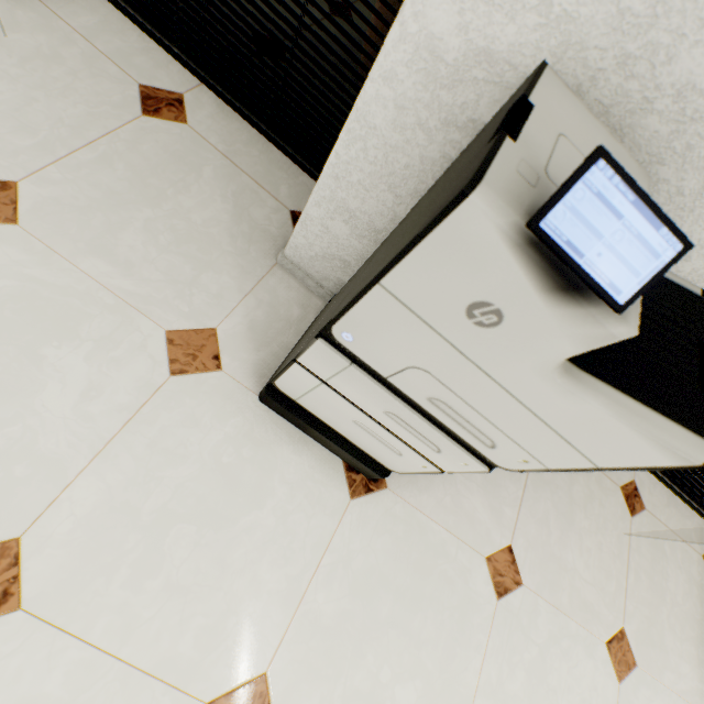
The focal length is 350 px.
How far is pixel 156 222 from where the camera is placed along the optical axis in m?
1.27

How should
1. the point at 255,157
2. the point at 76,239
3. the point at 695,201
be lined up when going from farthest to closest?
the point at 255,157, the point at 76,239, the point at 695,201

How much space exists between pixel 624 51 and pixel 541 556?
5.76 ft

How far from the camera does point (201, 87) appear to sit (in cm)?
154

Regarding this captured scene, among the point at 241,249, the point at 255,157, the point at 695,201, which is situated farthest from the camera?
the point at 255,157

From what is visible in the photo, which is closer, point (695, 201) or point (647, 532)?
point (695, 201)

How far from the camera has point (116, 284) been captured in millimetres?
1152

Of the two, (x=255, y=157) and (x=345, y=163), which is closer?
(x=345, y=163)

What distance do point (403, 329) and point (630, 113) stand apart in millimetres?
562

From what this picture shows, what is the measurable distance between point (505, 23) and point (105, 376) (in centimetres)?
128

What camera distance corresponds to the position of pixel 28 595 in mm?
855

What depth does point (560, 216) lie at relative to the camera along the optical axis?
1.19 feet

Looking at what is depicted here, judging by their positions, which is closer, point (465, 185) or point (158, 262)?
point (465, 185)

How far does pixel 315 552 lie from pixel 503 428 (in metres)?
0.82

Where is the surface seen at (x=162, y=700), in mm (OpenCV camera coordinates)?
(-485, 891, 900)

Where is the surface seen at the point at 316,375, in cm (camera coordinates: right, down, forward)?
(-9, 6, 91)

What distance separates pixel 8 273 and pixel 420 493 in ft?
5.09

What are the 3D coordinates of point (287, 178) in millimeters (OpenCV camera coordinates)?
(-292, -785, 1595)

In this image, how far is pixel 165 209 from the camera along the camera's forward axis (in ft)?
4.27

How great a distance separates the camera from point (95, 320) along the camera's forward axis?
1095 mm

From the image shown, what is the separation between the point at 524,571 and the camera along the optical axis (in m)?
1.50

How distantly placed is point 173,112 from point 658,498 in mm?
3182

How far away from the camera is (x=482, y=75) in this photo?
26.8 inches
